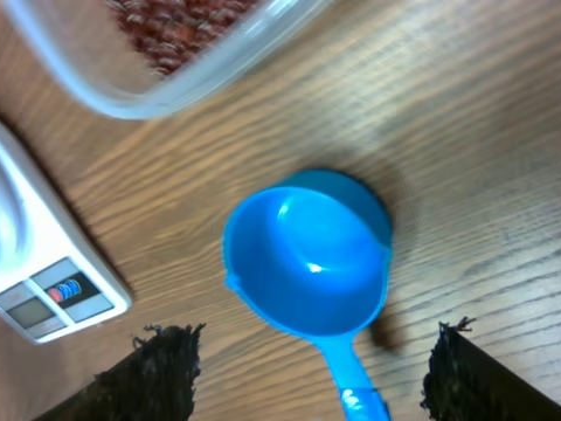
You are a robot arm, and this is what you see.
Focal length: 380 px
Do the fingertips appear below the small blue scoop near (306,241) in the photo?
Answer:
Yes.
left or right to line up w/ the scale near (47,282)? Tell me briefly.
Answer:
left
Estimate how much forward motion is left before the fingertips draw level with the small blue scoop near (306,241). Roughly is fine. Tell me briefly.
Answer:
Roughly 0.13 meters ahead of the tips.
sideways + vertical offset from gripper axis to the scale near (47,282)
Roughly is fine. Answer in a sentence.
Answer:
Go 0.23 meters left and 0.11 meters down.
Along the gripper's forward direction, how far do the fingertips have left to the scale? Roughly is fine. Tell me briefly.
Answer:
Around 0.18 meters forward.
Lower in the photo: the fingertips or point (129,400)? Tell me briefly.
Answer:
Point (129,400) is lower in the photo.
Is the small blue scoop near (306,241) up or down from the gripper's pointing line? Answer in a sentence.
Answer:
It's down.
